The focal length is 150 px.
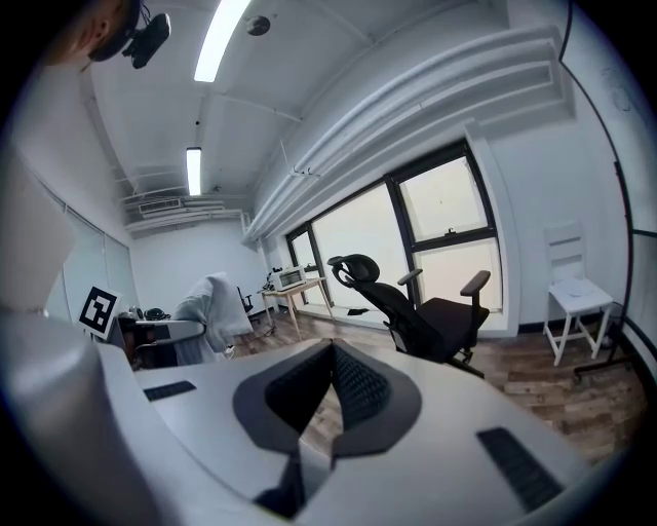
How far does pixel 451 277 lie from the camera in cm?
137.4

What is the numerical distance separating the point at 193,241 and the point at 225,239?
75.4 cm

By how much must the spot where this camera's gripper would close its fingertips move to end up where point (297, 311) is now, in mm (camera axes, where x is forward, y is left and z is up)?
(3193, 757, -1011)

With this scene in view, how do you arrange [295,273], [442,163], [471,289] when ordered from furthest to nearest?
1. [295,273]
2. [442,163]
3. [471,289]

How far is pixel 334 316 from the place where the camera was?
2375 millimetres

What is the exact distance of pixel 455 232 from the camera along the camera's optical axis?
4.146ft

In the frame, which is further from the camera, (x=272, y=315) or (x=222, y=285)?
(x=272, y=315)

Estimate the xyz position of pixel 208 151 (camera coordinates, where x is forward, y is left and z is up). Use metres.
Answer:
(1.821, 2.030, 1.857)

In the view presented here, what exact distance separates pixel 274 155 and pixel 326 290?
269.5 cm

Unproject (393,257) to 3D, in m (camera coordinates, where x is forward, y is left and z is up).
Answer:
(1.826, -0.761, 0.079)

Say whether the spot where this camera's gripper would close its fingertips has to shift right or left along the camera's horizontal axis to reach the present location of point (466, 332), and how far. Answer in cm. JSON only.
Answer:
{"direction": "right", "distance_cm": 72.8}

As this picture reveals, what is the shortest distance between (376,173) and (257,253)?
11.067 ft

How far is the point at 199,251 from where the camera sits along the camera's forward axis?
9.556 ft

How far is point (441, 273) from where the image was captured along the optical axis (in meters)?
1.440

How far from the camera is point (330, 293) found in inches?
113.26

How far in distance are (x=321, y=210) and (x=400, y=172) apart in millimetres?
1287

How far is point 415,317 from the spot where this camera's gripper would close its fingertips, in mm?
607

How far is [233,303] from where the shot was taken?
23.1cm

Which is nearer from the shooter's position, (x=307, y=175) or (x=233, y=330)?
(x=233, y=330)

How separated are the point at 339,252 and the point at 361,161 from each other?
136.8 centimetres

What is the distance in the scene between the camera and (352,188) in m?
1.796

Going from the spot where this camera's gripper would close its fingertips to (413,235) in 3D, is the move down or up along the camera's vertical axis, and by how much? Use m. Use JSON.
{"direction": "up", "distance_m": 0.361}

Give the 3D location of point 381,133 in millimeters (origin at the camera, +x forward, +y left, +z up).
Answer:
(1133, -454, 1196)

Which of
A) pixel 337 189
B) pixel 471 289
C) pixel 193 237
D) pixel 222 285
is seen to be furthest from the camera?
pixel 193 237

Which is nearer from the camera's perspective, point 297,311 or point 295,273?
point 295,273

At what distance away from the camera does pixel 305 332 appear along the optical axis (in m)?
2.220

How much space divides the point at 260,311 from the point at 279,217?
93.25 inches
